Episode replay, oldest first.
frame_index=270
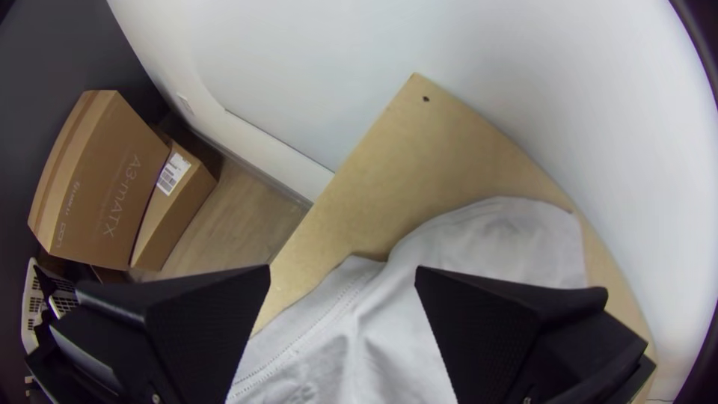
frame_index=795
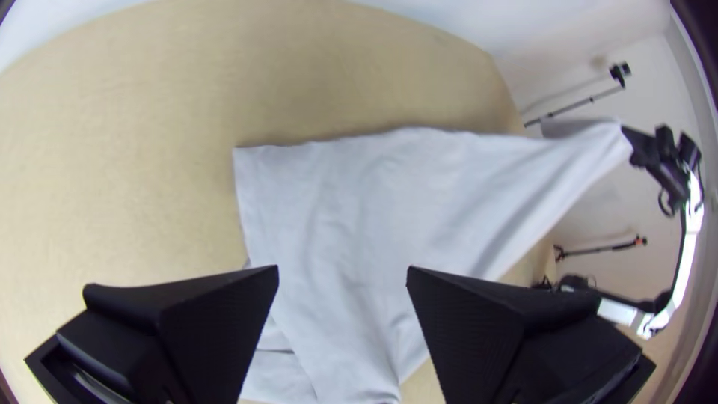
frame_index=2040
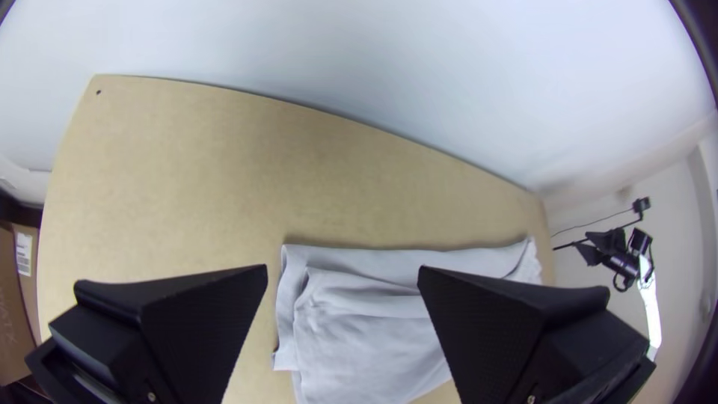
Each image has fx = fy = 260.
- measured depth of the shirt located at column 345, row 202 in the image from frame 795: 27 centimetres.
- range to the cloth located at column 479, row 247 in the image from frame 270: 18 centimetres.
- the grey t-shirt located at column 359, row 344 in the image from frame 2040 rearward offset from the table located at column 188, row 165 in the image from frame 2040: 4 centimetres.
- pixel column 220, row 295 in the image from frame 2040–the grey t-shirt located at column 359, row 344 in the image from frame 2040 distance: 23 centimetres.
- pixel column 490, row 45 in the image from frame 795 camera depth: 64 centimetres.
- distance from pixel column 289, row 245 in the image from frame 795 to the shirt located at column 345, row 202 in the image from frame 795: 8 centimetres.
